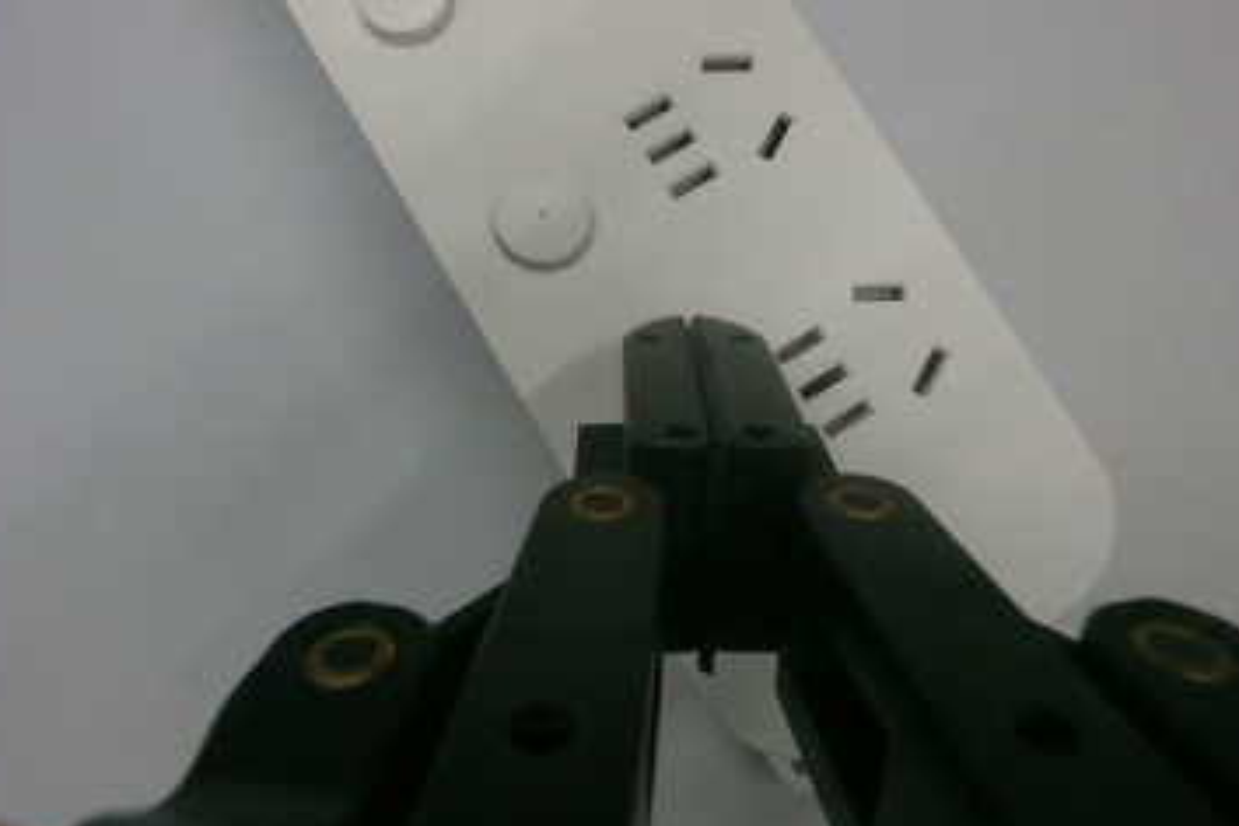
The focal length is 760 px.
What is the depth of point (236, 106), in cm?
15.0
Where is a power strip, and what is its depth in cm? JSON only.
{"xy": [736, 225], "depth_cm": 11.4}
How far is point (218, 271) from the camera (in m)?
0.146
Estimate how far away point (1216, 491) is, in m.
0.140
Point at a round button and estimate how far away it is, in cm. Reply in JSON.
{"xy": [544, 222], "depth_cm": 11.2}
